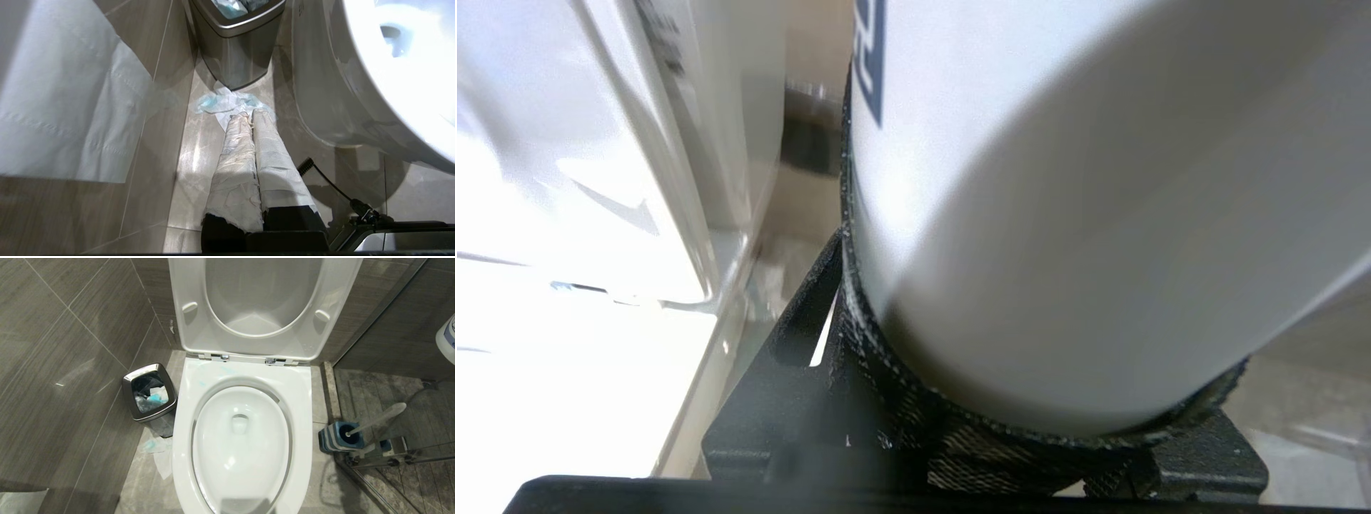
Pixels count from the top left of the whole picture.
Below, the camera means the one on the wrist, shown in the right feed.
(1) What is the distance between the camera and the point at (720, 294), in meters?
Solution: Somewhere near 0.442 meters.
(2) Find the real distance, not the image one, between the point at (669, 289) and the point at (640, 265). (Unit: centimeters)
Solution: About 3.7 centimeters.
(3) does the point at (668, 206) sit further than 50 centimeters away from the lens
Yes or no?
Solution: No
